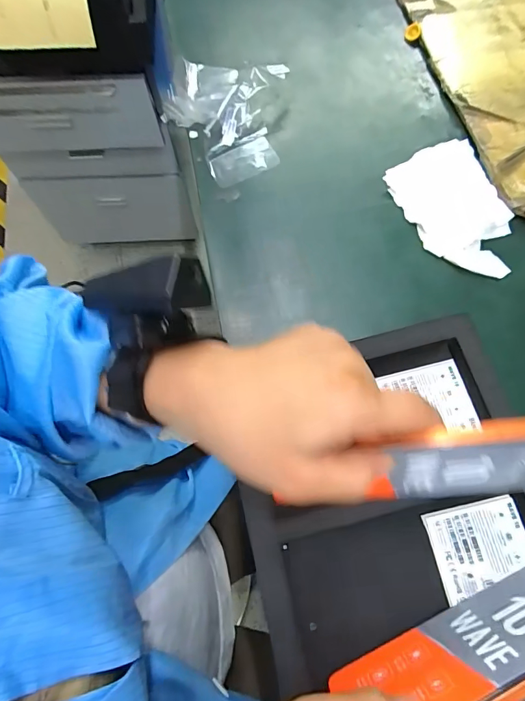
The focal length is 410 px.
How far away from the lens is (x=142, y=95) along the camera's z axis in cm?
75.7

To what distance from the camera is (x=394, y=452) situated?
0.22 meters

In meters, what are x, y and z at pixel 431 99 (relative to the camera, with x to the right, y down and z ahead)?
(0.202, -0.294, 0.478)

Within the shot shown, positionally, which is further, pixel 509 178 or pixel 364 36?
pixel 364 36

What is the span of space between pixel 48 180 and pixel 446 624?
1.13 metres

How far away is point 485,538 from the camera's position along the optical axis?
293 mm

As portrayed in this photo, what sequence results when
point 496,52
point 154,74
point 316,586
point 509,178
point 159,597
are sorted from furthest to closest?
point 154,74
point 496,52
point 509,178
point 159,597
point 316,586

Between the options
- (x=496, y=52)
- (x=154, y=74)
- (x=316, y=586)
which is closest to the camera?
(x=316, y=586)

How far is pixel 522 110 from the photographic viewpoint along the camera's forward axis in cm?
45.2

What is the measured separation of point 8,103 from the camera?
0.77 m

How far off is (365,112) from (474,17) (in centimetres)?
21.4

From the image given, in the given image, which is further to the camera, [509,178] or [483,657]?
[509,178]

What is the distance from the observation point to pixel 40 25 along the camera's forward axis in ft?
1.88

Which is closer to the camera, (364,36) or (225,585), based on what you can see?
(225,585)

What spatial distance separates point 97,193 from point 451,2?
839mm

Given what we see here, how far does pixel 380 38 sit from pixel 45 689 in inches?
26.71

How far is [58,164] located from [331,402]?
3.406 ft

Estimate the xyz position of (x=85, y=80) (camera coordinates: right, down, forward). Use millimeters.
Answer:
(-291, -453, 741)

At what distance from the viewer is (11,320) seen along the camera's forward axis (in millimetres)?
268

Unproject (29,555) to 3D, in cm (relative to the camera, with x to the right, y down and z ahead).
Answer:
(-11.7, 10.6, 22.1)

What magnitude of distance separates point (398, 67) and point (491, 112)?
4.97 inches

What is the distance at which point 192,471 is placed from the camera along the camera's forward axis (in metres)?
0.48

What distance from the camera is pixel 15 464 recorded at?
22.4cm
